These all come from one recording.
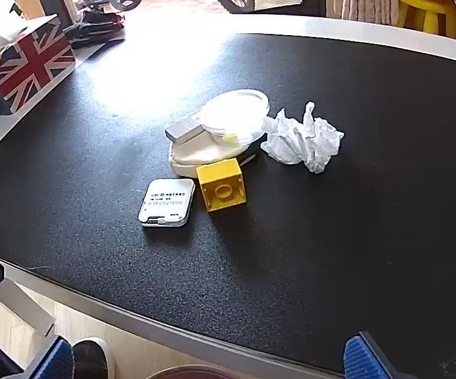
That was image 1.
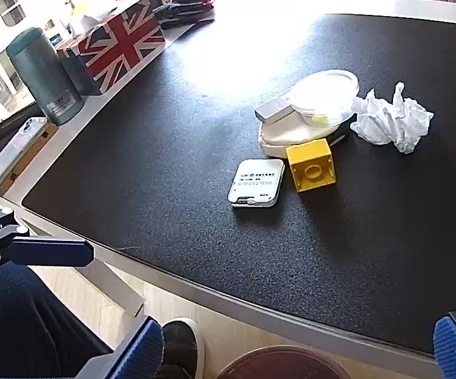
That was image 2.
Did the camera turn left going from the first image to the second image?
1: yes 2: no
1: yes
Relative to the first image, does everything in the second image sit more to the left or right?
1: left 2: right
2: right
